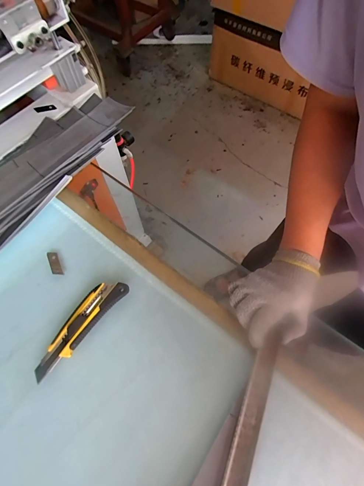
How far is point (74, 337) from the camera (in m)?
0.380
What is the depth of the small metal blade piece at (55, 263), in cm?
44.0
